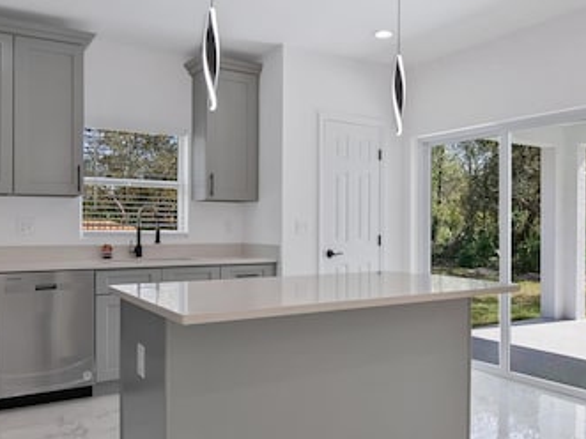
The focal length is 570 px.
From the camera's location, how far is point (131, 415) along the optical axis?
2283mm

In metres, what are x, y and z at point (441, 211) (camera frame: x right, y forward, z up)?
(1.34, 5.16, 0.07)

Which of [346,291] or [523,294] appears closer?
[346,291]

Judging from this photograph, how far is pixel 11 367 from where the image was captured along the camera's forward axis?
3598 mm

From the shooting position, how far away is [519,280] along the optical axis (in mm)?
4435

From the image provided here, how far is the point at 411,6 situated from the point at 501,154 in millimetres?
1421

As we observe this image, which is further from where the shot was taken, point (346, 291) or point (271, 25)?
point (271, 25)

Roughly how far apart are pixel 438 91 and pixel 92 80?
287cm

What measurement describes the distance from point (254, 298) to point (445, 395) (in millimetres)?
1194

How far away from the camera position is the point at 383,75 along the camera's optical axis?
5.23 metres

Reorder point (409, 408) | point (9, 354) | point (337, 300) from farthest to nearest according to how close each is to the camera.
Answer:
point (9, 354) → point (409, 408) → point (337, 300)

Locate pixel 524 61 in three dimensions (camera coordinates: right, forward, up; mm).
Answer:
(1714, 4261, 1167)

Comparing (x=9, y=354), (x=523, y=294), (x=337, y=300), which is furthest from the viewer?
(x=523, y=294)

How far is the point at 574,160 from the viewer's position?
13.5 ft

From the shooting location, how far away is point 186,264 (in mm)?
4189

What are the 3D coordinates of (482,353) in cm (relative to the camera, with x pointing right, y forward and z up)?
(158, 475, -112)

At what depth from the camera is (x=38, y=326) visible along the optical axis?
3683 millimetres

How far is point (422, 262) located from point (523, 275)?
104 centimetres

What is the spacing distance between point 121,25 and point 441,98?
267 centimetres

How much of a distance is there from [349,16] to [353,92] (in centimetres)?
107

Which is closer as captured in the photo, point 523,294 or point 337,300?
point 337,300

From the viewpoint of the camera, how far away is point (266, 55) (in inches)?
192

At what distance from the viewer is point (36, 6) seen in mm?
3836
